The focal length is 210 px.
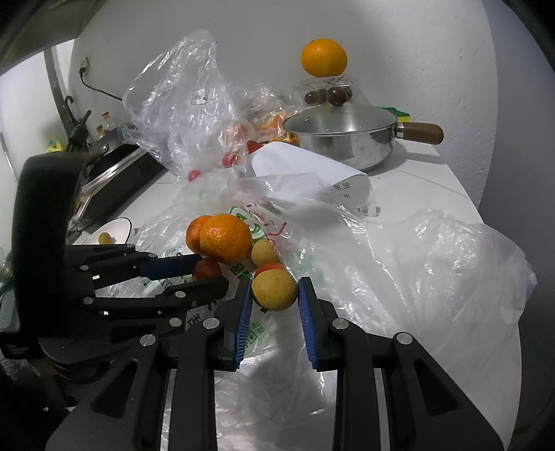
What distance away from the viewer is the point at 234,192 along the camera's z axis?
6.96 inches

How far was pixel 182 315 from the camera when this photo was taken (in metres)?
0.111

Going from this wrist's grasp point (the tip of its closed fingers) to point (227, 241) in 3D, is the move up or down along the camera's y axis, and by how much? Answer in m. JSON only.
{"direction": "up", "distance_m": 0.025}

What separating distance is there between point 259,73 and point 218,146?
0.311m

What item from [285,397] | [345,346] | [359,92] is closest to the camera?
[345,346]

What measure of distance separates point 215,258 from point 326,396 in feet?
0.428

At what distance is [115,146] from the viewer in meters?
0.450

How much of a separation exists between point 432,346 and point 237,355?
12.5 centimetres

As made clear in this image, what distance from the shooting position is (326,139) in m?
0.236

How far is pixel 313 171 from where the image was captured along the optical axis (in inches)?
6.22

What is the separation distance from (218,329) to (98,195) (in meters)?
0.437

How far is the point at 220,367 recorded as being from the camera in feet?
0.201

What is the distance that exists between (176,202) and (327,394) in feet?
0.808

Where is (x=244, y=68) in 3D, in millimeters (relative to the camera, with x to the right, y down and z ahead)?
(-81, -425, 457)

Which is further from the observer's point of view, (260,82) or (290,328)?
(260,82)

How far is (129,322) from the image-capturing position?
0.085 meters

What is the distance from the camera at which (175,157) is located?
1.109 ft

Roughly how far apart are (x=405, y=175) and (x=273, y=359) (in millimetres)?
259

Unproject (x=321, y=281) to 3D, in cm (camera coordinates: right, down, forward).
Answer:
(3.5, 4.0, 15.2)

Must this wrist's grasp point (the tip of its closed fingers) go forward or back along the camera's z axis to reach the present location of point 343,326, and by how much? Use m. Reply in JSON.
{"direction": "back", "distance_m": 0.057}

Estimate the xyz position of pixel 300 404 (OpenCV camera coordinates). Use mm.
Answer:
(15, 104, 92)

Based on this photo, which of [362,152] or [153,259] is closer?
[153,259]

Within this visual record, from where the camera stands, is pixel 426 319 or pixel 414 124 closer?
pixel 426 319

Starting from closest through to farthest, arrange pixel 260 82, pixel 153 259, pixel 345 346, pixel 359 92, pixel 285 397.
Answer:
pixel 345 346
pixel 285 397
pixel 153 259
pixel 359 92
pixel 260 82

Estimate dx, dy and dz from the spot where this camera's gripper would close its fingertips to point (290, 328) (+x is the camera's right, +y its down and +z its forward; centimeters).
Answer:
(1.0, 3.2, 0.4)

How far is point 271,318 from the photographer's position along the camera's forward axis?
0.463 feet

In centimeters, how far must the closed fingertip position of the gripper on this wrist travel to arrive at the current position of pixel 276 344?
4.1
